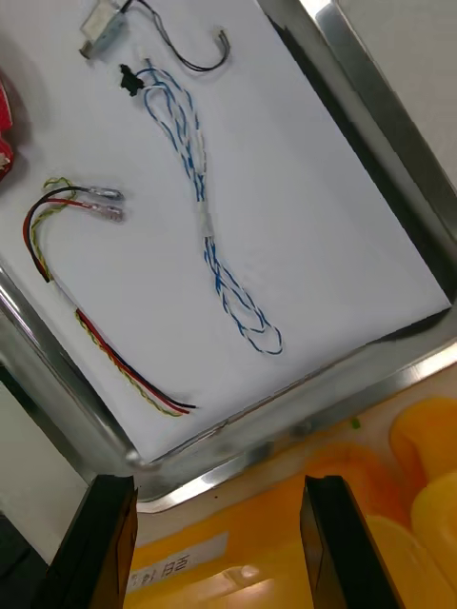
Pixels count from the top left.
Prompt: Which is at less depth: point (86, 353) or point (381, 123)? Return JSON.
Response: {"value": "point (381, 123)"}

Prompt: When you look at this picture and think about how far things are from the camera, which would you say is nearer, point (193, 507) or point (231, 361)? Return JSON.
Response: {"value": "point (231, 361)"}

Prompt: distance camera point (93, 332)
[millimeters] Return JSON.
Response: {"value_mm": 240}

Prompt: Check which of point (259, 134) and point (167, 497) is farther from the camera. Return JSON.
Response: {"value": "point (167, 497)"}

